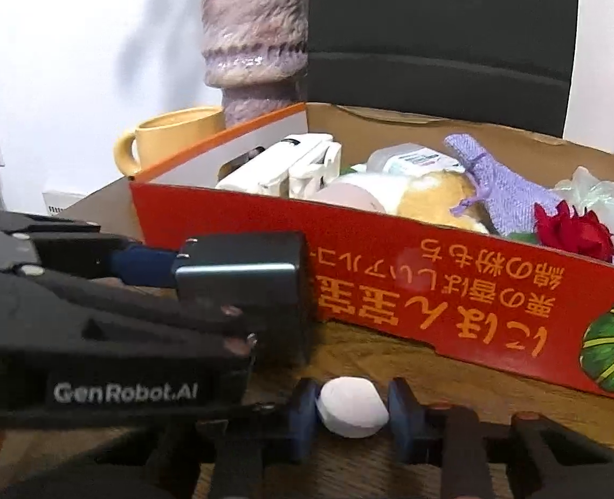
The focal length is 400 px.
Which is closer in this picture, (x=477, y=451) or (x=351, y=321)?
(x=477, y=451)

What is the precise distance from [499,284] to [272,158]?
165 millimetres

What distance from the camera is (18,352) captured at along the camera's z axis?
59 millimetres

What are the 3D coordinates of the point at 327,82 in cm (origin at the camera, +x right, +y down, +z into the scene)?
(1.7, -16.7, 37.7)

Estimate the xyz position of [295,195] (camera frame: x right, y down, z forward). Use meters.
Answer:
(-0.007, -0.032, 0.239)

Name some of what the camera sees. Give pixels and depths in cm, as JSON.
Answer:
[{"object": "small white oval case", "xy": [352, 406], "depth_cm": 12.8}]

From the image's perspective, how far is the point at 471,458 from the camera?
65 millimetres

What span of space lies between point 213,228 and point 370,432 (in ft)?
0.414

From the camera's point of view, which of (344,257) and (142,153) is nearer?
(344,257)

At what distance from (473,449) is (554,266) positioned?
0.296ft

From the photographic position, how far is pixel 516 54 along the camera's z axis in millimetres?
276

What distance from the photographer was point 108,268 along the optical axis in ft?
0.532

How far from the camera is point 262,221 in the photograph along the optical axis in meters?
0.185

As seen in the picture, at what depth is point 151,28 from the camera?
0.589 meters

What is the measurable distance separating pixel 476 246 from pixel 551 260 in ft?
0.097

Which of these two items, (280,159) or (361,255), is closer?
(361,255)

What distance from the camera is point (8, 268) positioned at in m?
0.093

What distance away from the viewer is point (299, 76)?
1.447ft
